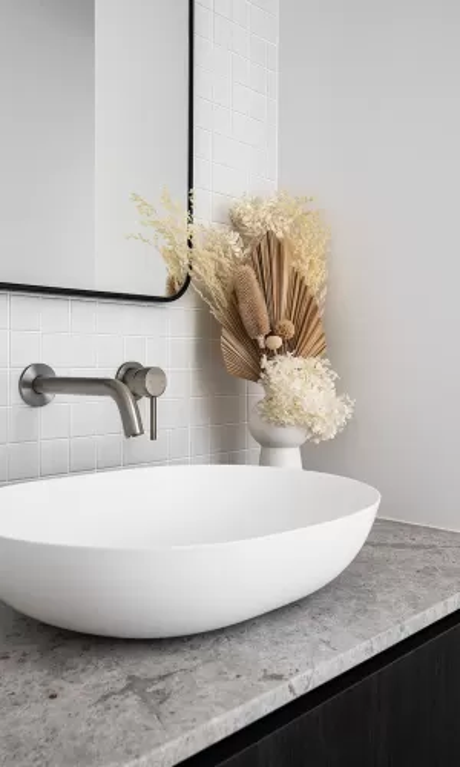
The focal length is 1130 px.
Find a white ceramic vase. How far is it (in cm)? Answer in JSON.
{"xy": [276, 442], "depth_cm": 198.4}
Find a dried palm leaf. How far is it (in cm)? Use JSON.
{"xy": [273, 273], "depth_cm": 202.0}
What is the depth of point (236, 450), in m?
2.16
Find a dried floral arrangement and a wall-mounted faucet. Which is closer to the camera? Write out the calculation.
Dried floral arrangement: at (262, 299), depth ≈ 197.9 cm
Wall-mounted faucet: at (100, 387), depth ≈ 170.8 cm
Compare the depths: 170.8 < 197.9
Closer to the camera: wall-mounted faucet
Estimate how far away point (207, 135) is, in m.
2.08
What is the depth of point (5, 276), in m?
1.74
